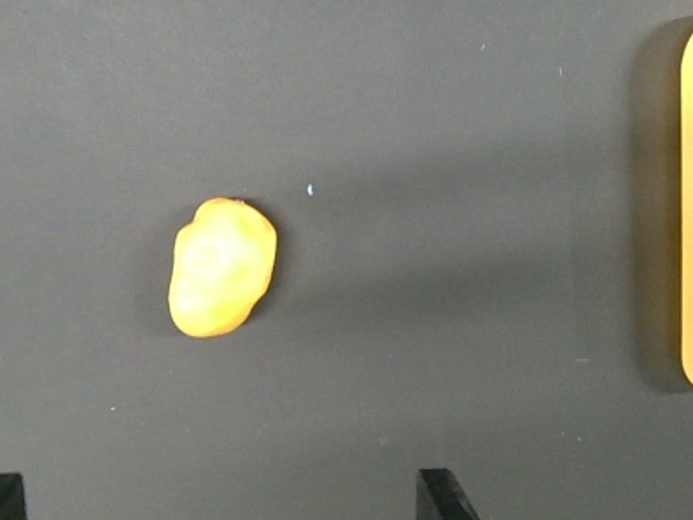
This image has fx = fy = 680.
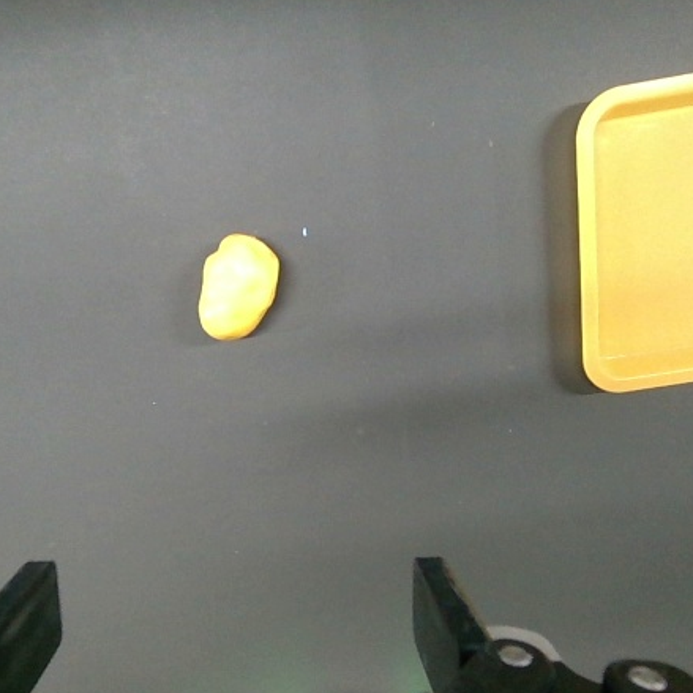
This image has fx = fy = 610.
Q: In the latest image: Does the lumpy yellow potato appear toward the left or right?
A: Left
